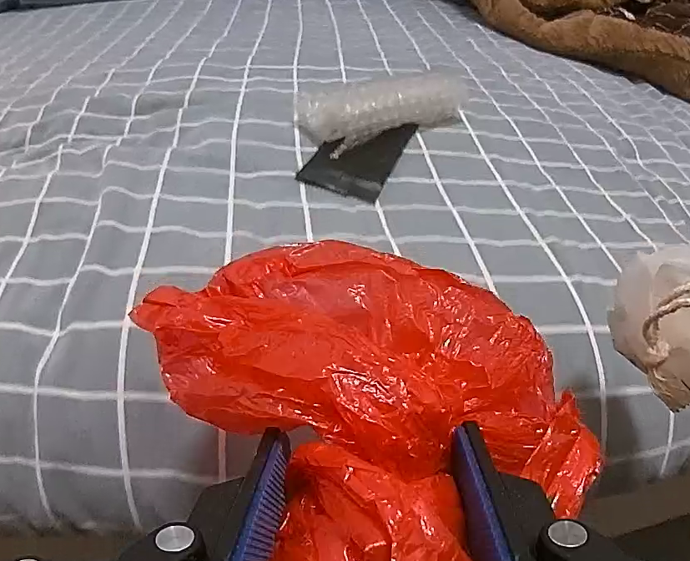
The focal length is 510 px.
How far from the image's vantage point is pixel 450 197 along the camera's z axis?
355mm

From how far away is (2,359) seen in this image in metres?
0.224

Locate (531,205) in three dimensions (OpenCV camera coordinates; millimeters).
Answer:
(135, -56, 353)

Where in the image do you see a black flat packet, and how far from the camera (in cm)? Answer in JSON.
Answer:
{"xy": [357, 163], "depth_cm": 37.1}

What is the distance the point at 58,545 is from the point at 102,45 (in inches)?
23.50

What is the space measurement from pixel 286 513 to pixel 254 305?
55mm

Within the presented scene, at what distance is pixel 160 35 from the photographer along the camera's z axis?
605mm

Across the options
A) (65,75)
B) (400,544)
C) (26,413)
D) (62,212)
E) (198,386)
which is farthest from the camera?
(65,75)

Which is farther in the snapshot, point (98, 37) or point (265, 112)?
point (98, 37)

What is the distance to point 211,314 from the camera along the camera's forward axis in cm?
13.2

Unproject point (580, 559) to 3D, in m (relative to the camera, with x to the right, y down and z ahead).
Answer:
(0.035, 0.042, 0.063)

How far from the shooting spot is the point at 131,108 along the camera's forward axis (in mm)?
421

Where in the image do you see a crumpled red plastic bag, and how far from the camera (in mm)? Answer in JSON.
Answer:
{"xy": [365, 373], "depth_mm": 113}

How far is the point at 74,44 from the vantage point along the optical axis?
59.2cm

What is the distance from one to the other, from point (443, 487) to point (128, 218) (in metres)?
0.265

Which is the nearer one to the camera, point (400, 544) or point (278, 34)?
point (400, 544)

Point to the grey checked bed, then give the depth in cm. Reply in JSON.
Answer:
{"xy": [40, 204], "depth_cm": 30.9}

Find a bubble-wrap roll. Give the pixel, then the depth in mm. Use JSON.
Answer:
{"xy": [378, 104], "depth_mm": 373}

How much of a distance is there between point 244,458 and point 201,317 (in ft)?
0.372

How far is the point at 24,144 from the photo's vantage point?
15.02 inches

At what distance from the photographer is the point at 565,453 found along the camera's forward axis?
11.3 centimetres
